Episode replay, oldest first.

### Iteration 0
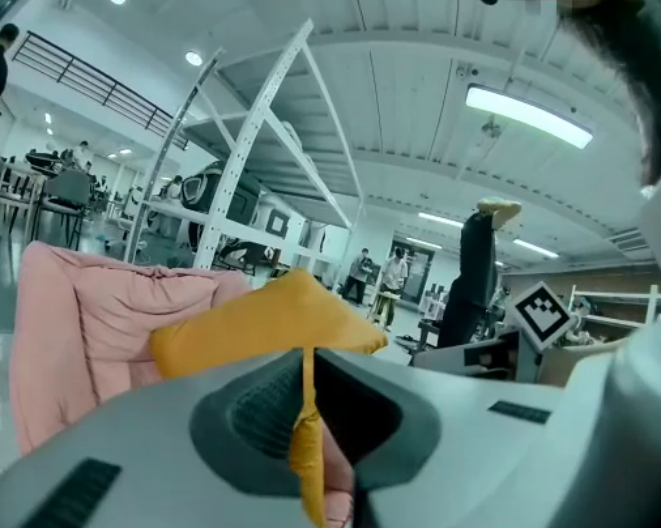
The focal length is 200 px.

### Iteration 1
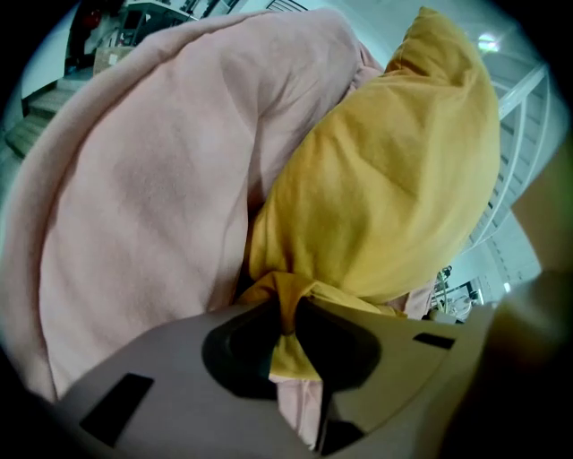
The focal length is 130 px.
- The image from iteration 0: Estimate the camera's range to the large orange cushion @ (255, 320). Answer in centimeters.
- 43.2 centimeters
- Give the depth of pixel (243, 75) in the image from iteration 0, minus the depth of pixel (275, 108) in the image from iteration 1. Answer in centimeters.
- 66.7 centimeters
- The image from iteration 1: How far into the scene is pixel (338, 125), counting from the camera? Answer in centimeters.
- 9.7 centimeters
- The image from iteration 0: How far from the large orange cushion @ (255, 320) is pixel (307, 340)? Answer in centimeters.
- 13.0 centimeters
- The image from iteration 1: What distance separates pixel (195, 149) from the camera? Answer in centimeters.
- 5.0 centimeters
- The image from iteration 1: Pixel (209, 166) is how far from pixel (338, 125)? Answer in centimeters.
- 11.0 centimeters
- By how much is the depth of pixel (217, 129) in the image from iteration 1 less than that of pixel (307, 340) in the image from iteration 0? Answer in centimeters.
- 36.0 centimeters
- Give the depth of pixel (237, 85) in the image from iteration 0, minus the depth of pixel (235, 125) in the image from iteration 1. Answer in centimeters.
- 77.6 centimeters
